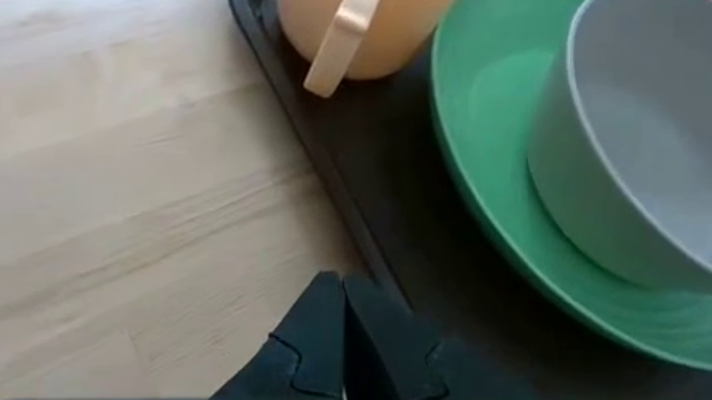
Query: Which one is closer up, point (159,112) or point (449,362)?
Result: point (449,362)
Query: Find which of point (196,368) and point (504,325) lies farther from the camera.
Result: point (504,325)
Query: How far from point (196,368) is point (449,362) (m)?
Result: 0.16
